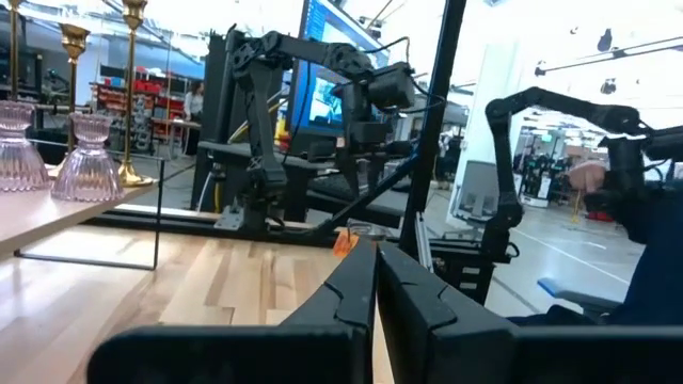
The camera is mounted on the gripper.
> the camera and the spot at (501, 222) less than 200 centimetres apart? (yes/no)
Yes.
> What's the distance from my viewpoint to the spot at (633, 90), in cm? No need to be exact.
341
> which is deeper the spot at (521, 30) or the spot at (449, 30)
spot at (521, 30)
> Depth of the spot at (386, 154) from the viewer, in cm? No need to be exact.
62
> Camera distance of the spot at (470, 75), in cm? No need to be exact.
376
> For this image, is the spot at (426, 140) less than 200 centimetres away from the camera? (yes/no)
Yes.
